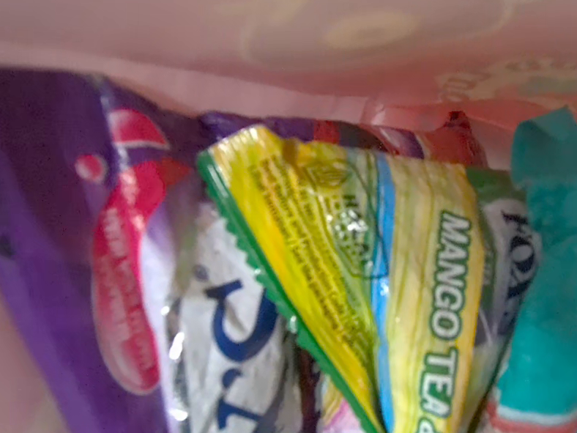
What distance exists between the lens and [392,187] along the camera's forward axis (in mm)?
95

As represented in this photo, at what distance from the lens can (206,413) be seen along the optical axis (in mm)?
110

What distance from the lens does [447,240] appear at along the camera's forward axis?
0.09m

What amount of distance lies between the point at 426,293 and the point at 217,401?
5.1 centimetres

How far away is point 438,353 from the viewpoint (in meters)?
0.09

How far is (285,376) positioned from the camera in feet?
0.37

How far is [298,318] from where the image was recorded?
0.312ft

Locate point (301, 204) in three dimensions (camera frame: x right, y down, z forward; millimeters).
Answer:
(3, -2, 97)

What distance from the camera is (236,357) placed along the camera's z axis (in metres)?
0.11

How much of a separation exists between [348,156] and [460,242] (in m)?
0.03

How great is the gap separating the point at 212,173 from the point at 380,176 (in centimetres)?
3.2

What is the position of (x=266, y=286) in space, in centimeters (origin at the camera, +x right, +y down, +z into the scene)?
(-0.3, 1.3, 9.8)

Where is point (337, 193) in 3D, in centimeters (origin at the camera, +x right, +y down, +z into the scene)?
(1.0, -0.4, 9.7)

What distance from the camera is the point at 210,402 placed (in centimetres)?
11.0

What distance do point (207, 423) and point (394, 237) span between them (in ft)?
0.18

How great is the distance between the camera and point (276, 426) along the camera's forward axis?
115 mm
